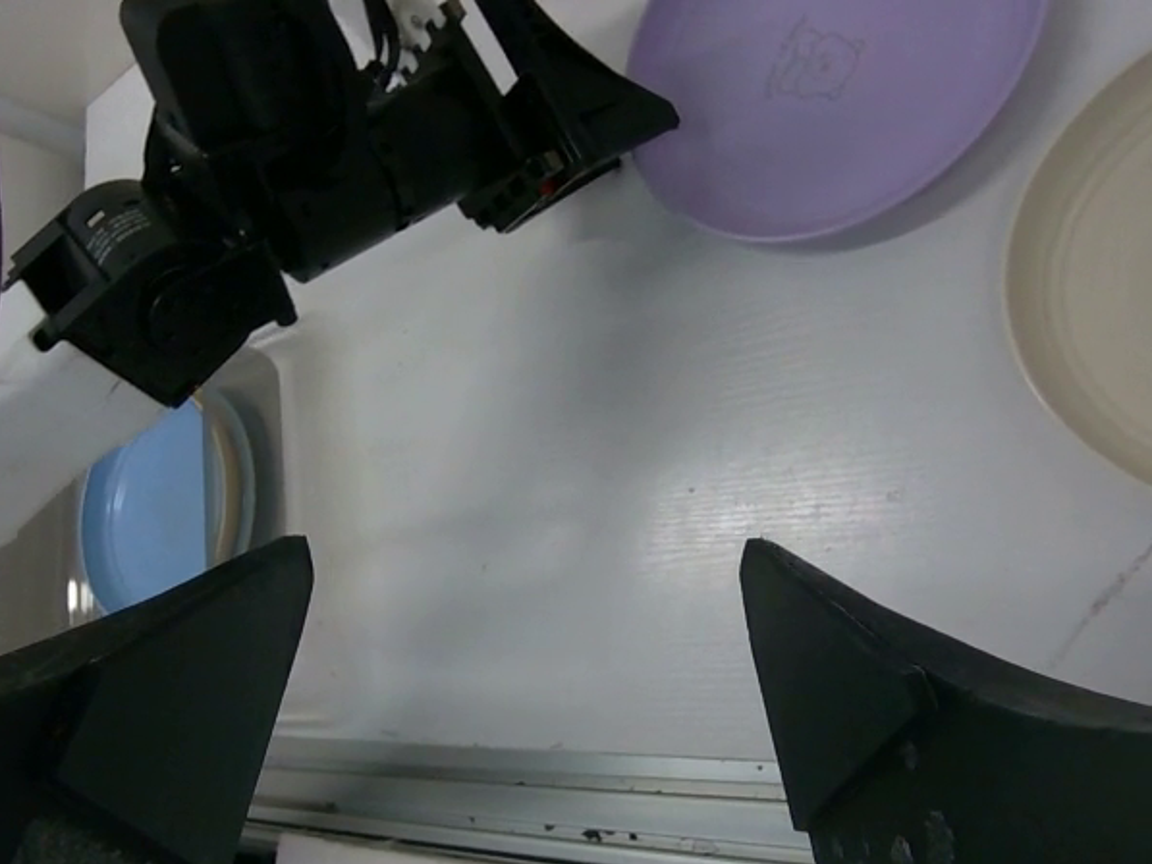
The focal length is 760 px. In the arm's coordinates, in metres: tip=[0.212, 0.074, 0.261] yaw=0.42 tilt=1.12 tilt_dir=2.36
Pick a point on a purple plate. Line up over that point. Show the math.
Purple plate: at (824, 107)
Going straight down, the gripper lands at: (861, 554)
Error right in the picture ≈ -0.004 m
Error up in the picture ≈ 0.221 m
Picture right, in the arm's axes = (cos(yaw), sin(yaw)) = (cos(0.42), sin(0.42)) = (0.913, 0.408)
Picture up, in the arm's axes = (-sin(yaw), cos(yaw)) = (-0.408, 0.913)
Move = error right * picture right + error up * picture up = -0.004 * (0.913, 0.408) + 0.221 * (-0.408, 0.913) = (-0.094, 0.200) m
New position = tip + move = (0.212, 0.074) + (-0.094, 0.200) = (0.118, 0.274) m
Distance to move = sqrt((-0.094)^2 + 0.200^2) = 0.221 m
Already lined up (within 0.02 m)? 0.221 >= 0.02, so no
